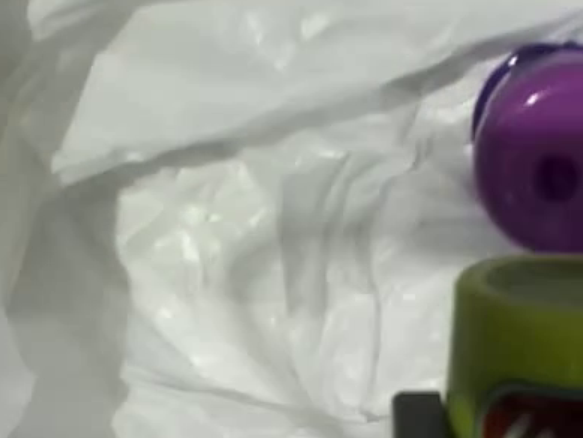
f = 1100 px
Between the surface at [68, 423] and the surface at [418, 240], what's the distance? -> approx 122 mm
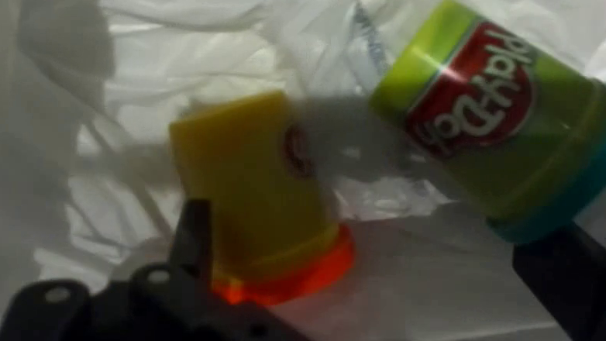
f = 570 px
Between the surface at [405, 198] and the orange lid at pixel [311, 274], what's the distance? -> approx 47 mm
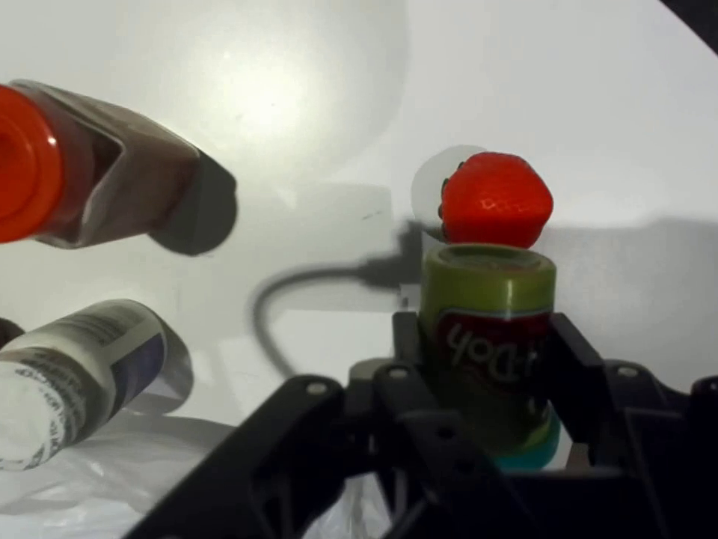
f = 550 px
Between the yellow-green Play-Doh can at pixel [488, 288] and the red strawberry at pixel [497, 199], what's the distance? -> approx 78 mm
